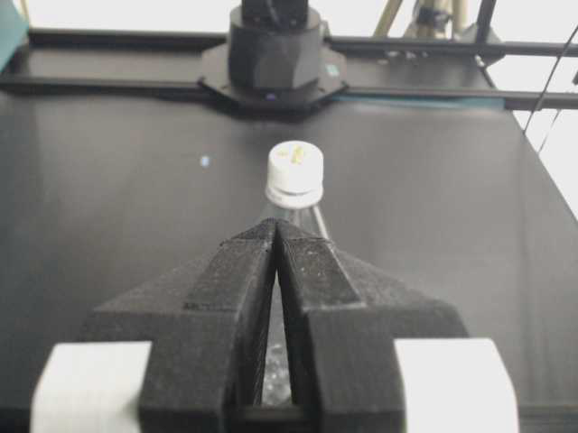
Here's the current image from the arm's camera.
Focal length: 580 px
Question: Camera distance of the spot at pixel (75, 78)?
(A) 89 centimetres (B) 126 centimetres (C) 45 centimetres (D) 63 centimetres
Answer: (D)

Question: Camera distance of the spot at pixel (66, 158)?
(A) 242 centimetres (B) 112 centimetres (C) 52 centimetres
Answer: (C)

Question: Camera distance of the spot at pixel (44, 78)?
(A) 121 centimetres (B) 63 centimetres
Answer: (B)

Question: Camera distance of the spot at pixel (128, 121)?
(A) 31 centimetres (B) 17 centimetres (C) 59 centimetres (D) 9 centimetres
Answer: (C)

